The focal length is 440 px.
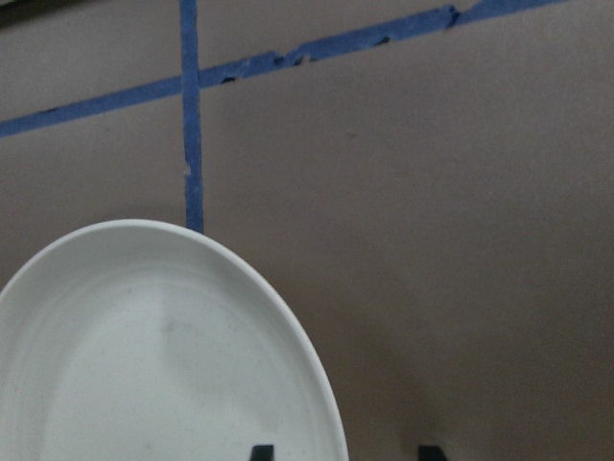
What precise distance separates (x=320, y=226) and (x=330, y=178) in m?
0.021

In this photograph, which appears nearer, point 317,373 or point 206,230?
point 317,373

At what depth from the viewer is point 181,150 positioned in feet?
0.711

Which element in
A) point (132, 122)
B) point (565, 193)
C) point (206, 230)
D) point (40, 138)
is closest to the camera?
point (565, 193)

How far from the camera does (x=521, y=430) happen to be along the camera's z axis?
15.7cm

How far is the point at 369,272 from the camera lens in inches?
7.08

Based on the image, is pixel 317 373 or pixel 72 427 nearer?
pixel 317 373

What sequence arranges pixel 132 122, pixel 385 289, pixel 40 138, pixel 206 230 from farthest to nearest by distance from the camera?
pixel 40 138 > pixel 132 122 > pixel 206 230 > pixel 385 289

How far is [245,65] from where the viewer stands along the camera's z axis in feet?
0.676

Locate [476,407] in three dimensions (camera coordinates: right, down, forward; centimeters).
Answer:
(6.2, 6.6, 16.3)

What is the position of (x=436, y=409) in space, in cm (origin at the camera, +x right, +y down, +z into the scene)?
(4.9, 6.8, 16.7)

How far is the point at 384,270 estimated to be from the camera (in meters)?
0.178

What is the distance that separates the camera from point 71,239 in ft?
0.667

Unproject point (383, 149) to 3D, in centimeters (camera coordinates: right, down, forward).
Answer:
(3.1, -3.3, 18.1)

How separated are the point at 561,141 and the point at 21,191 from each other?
0.271m

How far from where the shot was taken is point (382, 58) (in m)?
0.183

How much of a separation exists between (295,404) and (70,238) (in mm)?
126

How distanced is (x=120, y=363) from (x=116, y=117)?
125mm

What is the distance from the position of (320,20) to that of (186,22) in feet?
0.233

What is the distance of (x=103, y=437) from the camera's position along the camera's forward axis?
0.215m

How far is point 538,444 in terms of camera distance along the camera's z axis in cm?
15.5

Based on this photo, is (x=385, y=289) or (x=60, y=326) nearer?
(x=385, y=289)

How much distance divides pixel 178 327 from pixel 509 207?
14.9 cm
